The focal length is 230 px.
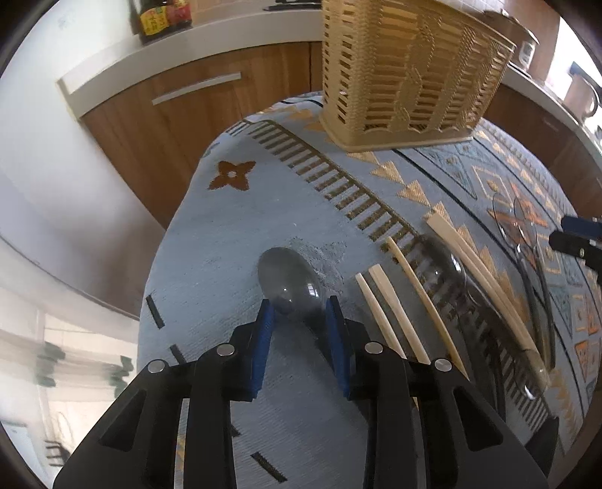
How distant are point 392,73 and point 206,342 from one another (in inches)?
8.40

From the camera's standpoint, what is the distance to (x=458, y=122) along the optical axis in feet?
0.55

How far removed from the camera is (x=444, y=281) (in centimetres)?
13.1

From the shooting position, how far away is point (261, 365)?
79 millimetres

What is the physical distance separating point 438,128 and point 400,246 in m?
0.14

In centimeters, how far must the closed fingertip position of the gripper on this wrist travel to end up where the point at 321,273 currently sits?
2.5

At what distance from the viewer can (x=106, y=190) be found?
1.006 ft

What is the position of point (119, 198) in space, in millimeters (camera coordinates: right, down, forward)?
(-362, -102, 347)

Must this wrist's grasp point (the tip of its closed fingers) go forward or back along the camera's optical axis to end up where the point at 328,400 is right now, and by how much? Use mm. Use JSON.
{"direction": "back", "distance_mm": 25}

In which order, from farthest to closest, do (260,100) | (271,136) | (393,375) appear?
(260,100) → (271,136) → (393,375)

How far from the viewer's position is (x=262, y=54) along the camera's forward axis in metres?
0.23

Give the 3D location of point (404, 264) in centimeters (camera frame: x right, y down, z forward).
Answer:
(6.5, 0.9, 13.5)

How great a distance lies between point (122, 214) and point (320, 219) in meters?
0.42

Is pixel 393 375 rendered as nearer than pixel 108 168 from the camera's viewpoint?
Yes

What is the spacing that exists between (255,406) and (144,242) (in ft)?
1.54

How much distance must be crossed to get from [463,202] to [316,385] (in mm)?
179

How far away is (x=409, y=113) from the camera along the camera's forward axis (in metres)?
0.15

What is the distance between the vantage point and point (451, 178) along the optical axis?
0.17 m

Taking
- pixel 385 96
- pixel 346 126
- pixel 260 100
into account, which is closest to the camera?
pixel 385 96

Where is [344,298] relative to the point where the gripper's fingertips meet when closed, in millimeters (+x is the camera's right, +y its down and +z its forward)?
(26, -6, 0)

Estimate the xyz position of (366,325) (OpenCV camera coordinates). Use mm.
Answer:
(37, 43, 123)

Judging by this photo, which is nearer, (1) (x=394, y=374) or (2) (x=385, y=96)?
(1) (x=394, y=374)

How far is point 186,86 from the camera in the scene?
0.805ft

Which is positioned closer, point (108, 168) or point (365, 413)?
point (365, 413)

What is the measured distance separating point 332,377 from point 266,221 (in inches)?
4.18

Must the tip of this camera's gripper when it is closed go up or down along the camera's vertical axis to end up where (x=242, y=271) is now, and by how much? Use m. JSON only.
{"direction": "up", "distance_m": 0.021}

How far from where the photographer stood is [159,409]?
1.83 inches
